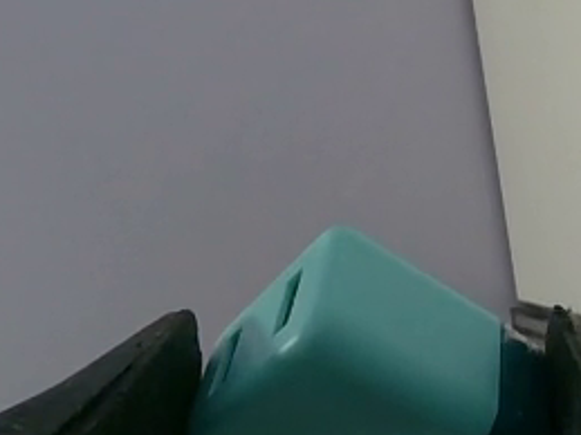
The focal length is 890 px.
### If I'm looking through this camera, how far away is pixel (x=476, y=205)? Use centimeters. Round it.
86 cm

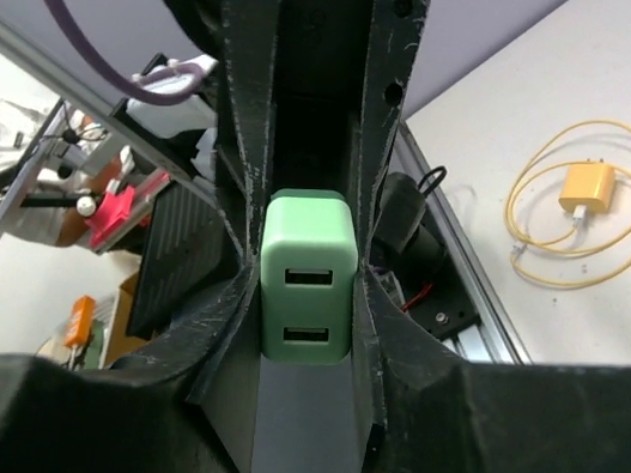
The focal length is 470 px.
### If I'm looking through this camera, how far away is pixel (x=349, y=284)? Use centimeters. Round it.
13 cm

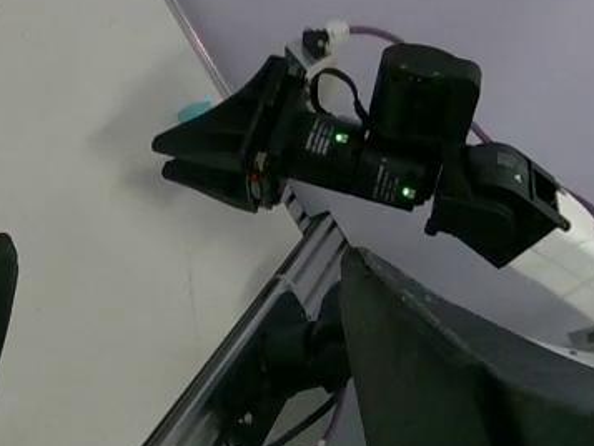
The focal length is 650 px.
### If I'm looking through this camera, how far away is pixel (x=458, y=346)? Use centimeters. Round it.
9 cm

